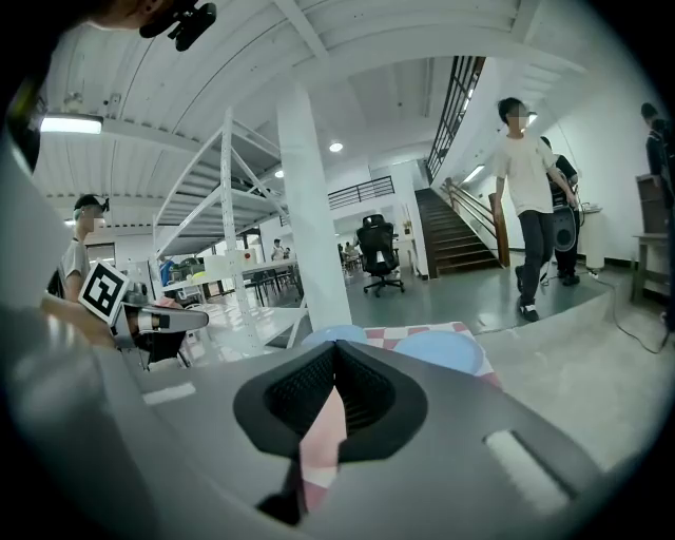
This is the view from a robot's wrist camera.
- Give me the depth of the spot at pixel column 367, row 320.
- 5.3 ft
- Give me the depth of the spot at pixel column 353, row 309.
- 6.5 ft
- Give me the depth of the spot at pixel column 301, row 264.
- 3.4 ft
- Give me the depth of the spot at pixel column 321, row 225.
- 3.5 ft
